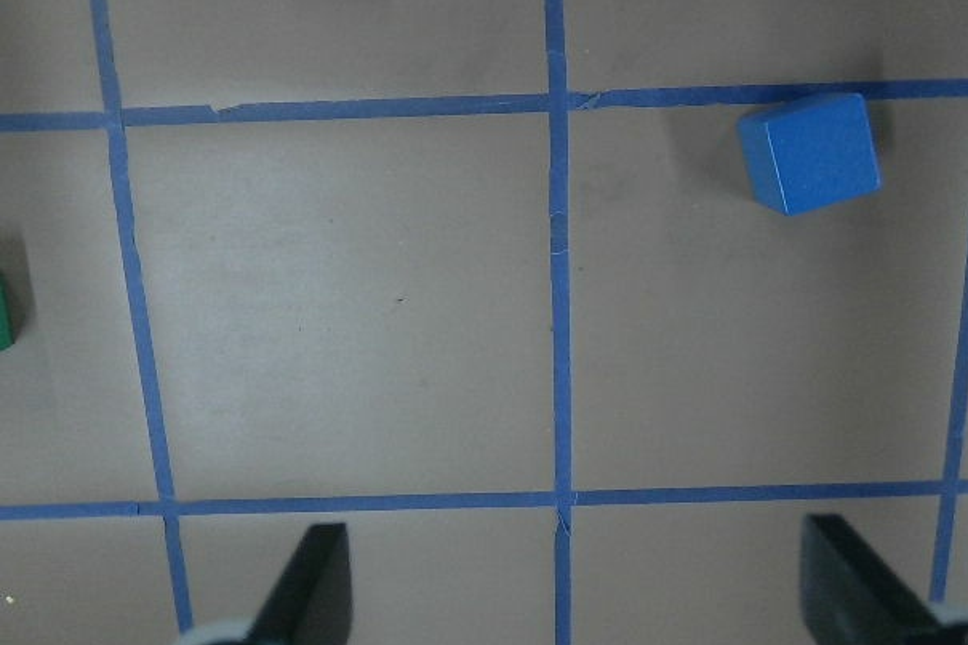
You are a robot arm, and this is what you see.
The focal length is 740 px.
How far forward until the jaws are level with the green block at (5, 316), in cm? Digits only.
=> 27.1
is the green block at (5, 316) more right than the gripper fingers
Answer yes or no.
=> No.
